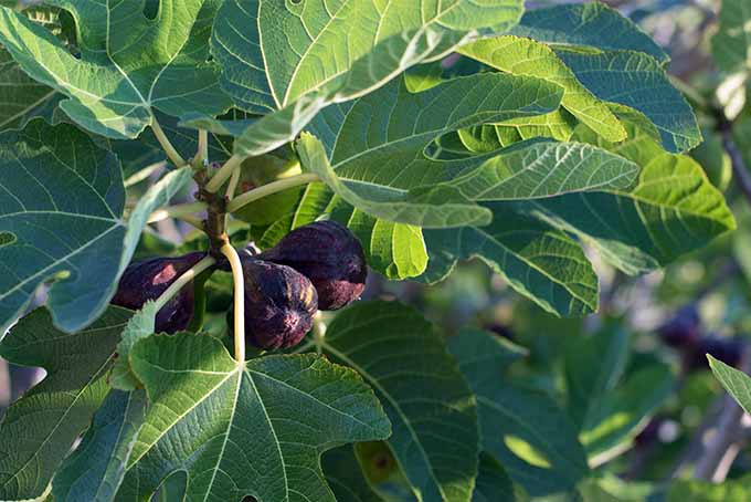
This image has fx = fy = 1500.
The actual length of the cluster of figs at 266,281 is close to 5 inches.
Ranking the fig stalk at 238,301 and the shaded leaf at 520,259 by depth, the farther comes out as the shaded leaf.
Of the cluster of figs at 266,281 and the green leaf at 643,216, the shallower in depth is the cluster of figs.
